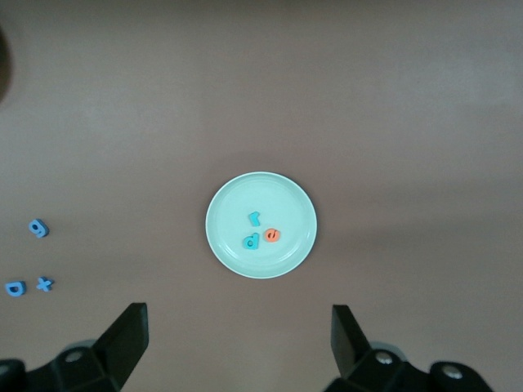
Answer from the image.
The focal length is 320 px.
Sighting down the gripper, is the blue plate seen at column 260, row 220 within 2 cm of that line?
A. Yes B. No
B. No
